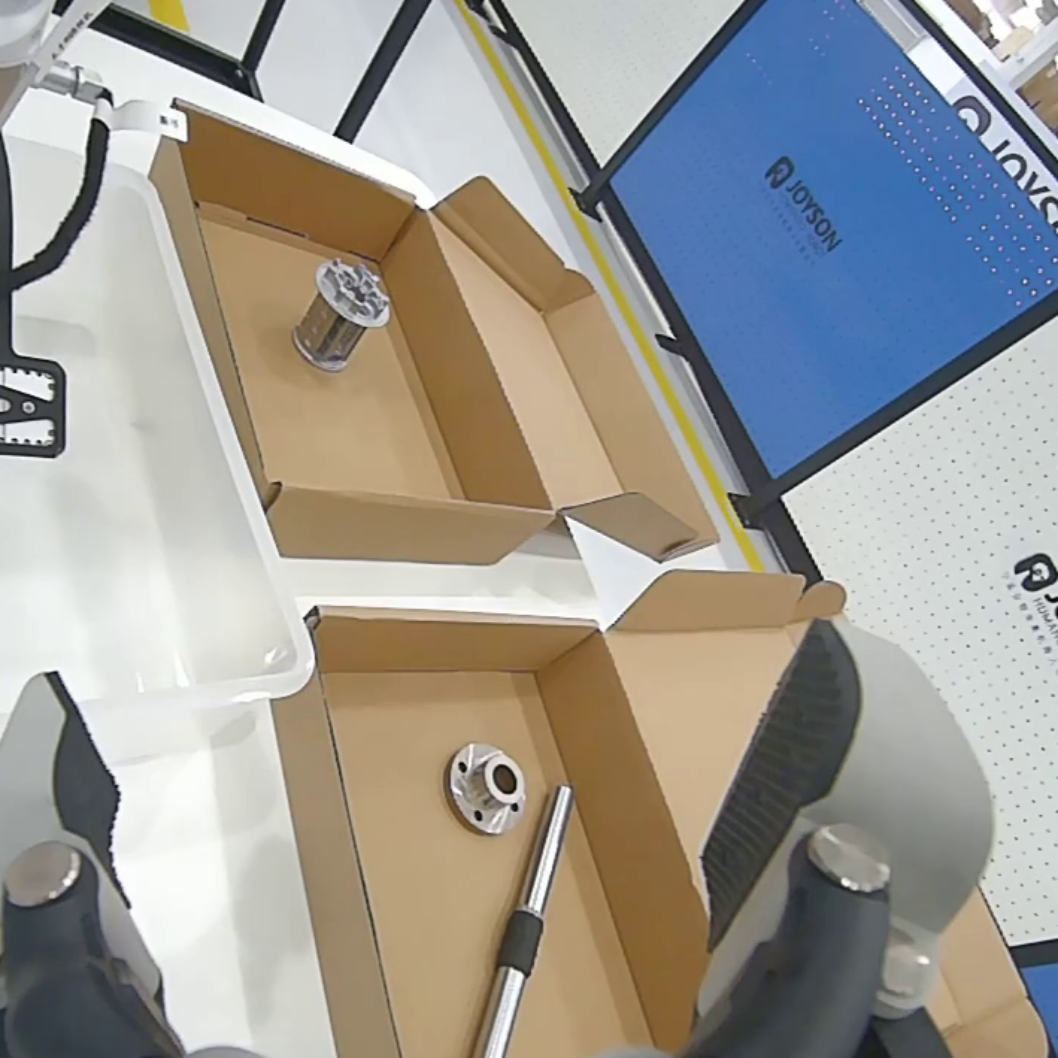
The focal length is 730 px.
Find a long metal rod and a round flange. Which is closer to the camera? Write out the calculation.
Long metal rod: at (524, 925), depth ≈ 37.6 cm
Round flange: at (485, 782), depth ≈ 41.5 cm
Depths: 37.6 < 41.5
Closer: long metal rod
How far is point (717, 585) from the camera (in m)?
0.49
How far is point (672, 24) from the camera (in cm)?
226.1
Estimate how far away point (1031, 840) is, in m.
1.68
